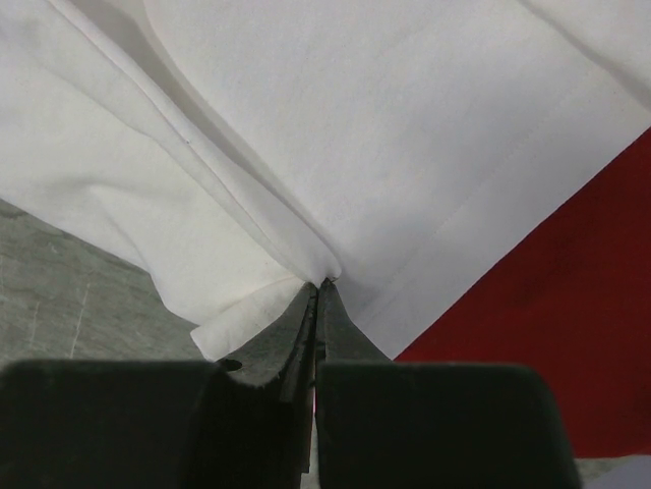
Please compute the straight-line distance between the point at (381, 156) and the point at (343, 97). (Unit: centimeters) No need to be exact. 2
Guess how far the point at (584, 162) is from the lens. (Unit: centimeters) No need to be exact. 13
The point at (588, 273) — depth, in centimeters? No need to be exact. 15
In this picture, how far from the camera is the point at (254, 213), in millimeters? 143
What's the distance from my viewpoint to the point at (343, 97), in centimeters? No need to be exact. 13
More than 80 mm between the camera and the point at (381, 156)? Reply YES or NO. YES.
